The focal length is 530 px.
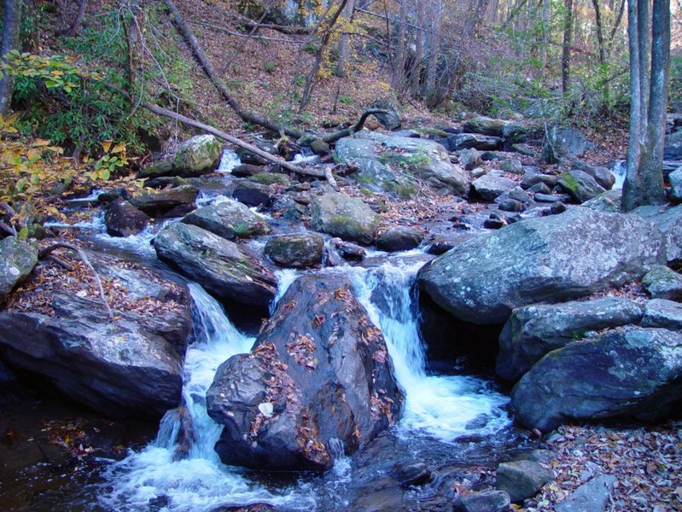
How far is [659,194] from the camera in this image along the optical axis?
881 cm

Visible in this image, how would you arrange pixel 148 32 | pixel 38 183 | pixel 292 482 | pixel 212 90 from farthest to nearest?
pixel 212 90
pixel 148 32
pixel 38 183
pixel 292 482

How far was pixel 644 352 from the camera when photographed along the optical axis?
5152mm

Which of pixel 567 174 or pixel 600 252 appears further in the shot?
pixel 567 174

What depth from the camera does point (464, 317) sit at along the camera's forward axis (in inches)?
285

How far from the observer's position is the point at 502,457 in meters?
5.34

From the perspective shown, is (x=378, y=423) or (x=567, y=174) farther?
(x=567, y=174)

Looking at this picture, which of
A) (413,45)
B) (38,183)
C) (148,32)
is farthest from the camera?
(413,45)

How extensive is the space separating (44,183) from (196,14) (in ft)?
54.7

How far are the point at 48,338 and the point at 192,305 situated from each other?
1798 mm

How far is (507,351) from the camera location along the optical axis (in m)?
6.66

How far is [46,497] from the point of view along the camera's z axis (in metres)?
4.88

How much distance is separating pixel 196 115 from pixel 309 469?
12426 mm

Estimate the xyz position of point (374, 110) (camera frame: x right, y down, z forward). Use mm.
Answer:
(944, -4126, 15016)

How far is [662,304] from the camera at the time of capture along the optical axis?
5.78 m

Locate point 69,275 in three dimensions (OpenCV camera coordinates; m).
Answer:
(-3.40, 0.24, 6.64)

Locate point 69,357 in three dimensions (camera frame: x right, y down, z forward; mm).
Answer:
(-3021, 1126, 5895)

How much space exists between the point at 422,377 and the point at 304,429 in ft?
8.56

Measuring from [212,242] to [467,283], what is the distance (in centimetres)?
368

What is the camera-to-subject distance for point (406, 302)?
7938 mm

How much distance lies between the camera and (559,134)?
16.6 m

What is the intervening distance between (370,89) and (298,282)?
58.0ft

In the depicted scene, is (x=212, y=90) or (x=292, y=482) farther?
(x=212, y=90)
